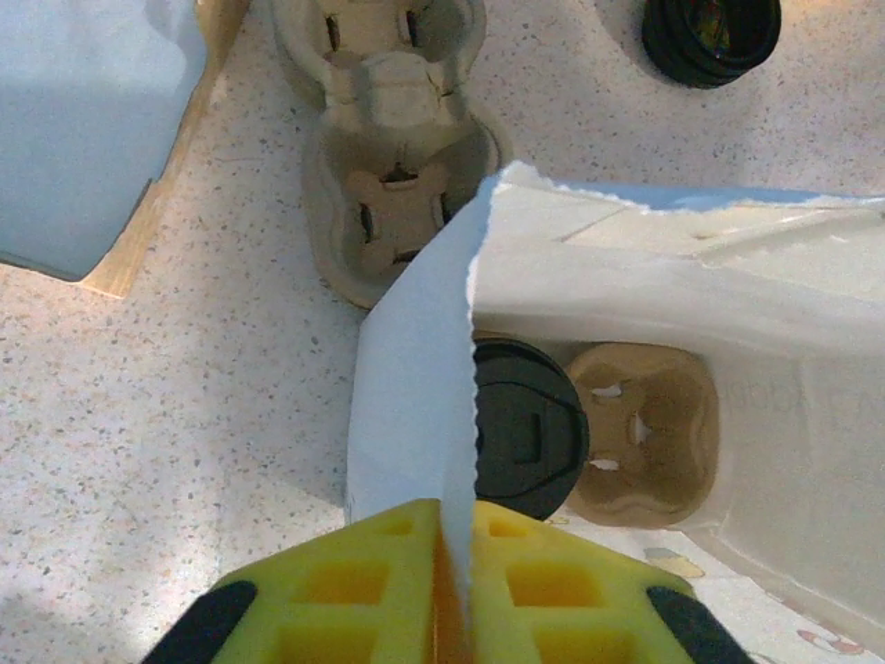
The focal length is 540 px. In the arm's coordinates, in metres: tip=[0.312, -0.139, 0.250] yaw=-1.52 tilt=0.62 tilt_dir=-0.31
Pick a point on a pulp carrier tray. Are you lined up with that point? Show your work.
Pulp carrier tray: pixel (643, 436)
Where the gripper would land if lowered vertically: (356, 427)
Offset right in the picture: about 0.169 m
Offset up in the picture: about -0.005 m
Picture right, in the arm's axes = (cos(yaw), sin(yaw)) = (cos(-1.52), sin(-1.52)) = (0.051, -0.999)
Picture up, in the arm's axes = (-sin(yaw), cos(yaw)) = (0.999, 0.051)
Move = offset right * picture right + offset up * picture up = 0.169 * (0.051, -0.999) + (-0.005) * (0.999, 0.051) = (0.004, -0.169) m
New position = tip + move = (0.312, -0.139) + (0.004, -0.169) = (0.316, -0.308) m
Length of the move = sqrt(0.004^2 + (-0.169)^2) = 0.169 m
Lined up (within 0.02 m)? 0.169 >= 0.02, so no
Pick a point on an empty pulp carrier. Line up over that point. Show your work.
Empty pulp carrier: pixel (394, 166)
Where the gripper would land if lowered vertically: (356, 427)
Offset right in the picture: about 0.013 m
Offset up in the picture: about 0.141 m
Picture right, in the arm's axes = (cos(yaw), sin(yaw)) = (cos(-1.52), sin(-1.52)) = (0.051, -0.999)
Picture up, in the arm's axes = (-sin(yaw), cos(yaw)) = (0.999, 0.051)
Move = offset right * picture right + offset up * picture up = 0.013 * (0.051, -0.999) + 0.141 * (0.999, 0.051) = (0.142, -0.006) m
New position = tip + move = (0.312, -0.139) + (0.142, -0.006) = (0.454, -0.145) m
Length of the move = sqrt(0.142^2 + (-0.006)^2) = 0.142 m
Lined up before moving (within 0.02 m)? 0.142 >= 0.02, so no
